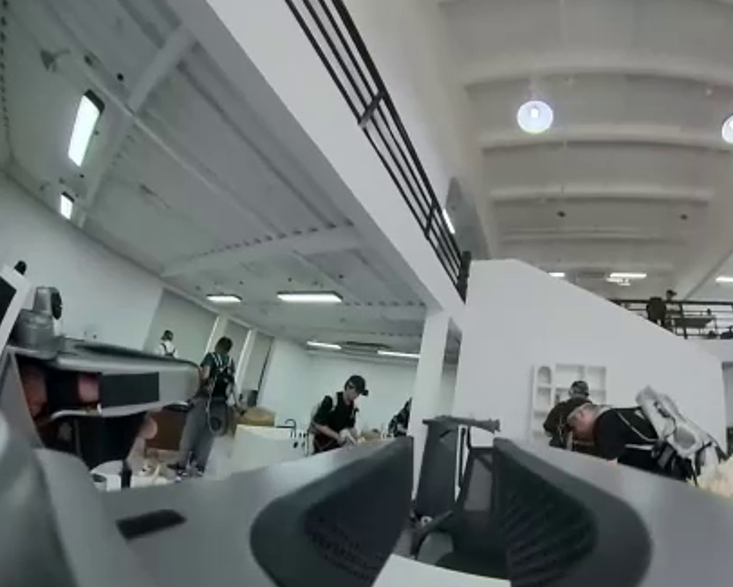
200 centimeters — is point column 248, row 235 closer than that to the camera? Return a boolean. False
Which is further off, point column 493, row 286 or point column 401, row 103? Probably point column 493, row 286.
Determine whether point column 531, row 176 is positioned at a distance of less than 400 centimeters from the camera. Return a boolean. False
